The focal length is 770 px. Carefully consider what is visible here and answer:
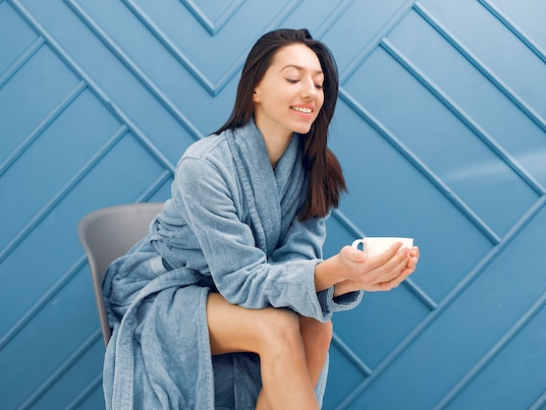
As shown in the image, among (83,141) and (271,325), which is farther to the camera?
(83,141)

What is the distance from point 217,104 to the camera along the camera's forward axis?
2.31 m

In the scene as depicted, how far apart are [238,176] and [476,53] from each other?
100 cm

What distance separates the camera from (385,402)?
2380 millimetres

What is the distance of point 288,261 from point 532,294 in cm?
101

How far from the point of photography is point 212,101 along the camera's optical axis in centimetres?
230

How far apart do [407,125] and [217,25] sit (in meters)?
0.64

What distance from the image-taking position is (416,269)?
237 centimetres

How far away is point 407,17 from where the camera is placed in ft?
7.70

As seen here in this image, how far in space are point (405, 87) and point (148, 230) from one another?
0.90m

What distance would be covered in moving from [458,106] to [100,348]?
4.26 ft

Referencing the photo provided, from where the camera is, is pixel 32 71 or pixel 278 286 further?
pixel 32 71

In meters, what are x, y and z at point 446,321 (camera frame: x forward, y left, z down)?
(2.38, -0.53, 0.36)

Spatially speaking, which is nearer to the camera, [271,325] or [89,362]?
[271,325]

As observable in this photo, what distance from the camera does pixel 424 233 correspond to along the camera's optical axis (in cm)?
237

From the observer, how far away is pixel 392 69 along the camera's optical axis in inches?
92.2

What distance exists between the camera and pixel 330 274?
1567 mm

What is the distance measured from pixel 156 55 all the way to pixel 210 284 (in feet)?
2.69

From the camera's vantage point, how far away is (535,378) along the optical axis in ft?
7.93

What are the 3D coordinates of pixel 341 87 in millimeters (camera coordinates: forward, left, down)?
(2328, -205, -354)

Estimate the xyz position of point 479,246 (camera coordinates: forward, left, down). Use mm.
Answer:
(2377, -633, 126)
